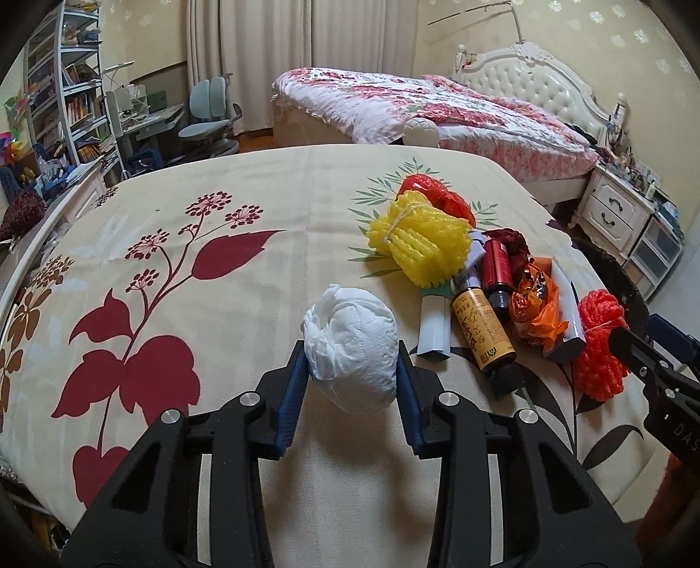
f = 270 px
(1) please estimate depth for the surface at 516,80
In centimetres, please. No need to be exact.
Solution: 158 centimetres.
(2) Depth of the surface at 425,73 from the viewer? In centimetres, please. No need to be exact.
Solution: Roughly 252 centimetres.
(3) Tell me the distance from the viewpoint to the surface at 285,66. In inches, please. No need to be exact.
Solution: 79 inches from the camera.
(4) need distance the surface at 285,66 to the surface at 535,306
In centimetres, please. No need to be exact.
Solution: It comes to 297 centimetres.
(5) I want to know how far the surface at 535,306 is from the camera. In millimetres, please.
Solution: I'd say 134 millimetres.
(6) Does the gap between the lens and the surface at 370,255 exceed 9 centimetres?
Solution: Yes.
